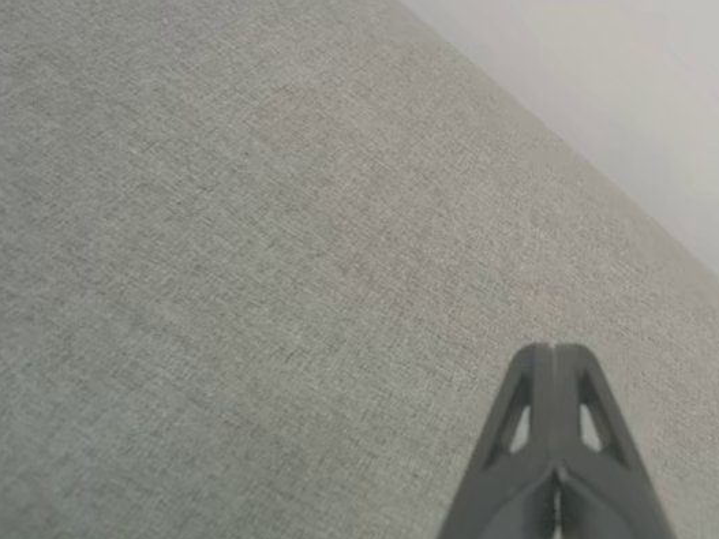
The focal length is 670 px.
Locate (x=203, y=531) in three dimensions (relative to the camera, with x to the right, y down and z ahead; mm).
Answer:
(-35, 62, 177)

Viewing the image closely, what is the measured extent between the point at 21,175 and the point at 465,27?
50.4cm

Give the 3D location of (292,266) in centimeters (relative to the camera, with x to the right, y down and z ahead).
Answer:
(-2.0, -0.1, 23.4)

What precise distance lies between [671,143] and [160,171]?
20.77 inches

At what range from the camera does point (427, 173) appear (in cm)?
29.9

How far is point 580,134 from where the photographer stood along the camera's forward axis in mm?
645

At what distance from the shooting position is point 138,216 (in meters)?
0.22

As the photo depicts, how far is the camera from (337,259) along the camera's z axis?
0.24 m

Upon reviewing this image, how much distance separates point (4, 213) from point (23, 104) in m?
0.04

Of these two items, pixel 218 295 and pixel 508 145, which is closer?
pixel 218 295

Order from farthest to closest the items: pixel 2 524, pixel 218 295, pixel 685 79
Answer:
1. pixel 685 79
2. pixel 218 295
3. pixel 2 524

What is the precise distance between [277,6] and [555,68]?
0.37 metres

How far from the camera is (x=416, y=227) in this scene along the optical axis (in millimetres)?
272

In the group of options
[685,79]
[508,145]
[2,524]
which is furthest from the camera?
[685,79]

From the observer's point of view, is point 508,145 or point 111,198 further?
point 508,145

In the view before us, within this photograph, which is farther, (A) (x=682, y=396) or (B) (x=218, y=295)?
(A) (x=682, y=396)

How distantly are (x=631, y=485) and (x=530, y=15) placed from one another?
0.60 m

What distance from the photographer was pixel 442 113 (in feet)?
1.12

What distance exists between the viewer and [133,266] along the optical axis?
0.21 m

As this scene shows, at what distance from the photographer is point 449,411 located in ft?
0.73

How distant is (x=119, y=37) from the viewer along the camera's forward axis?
26.9cm

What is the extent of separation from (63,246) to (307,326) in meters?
0.07

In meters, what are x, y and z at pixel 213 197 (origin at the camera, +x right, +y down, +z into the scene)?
(-0.045, -0.024, 0.238)
